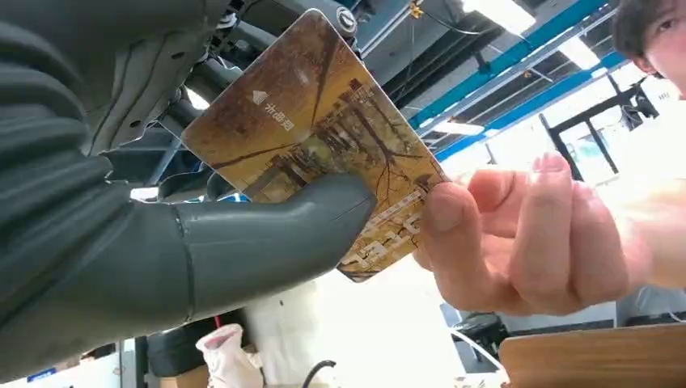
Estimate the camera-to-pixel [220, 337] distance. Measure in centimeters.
74.5

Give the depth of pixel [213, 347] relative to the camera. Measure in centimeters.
73.9

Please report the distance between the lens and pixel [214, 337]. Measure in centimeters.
74.3

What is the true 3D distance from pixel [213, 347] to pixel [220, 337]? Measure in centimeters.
2.4

